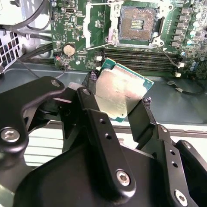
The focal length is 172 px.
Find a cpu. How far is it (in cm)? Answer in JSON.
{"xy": [118, 97], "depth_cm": 15.3}
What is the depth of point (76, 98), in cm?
11.2
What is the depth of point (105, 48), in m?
0.301
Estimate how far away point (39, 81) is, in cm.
10.1
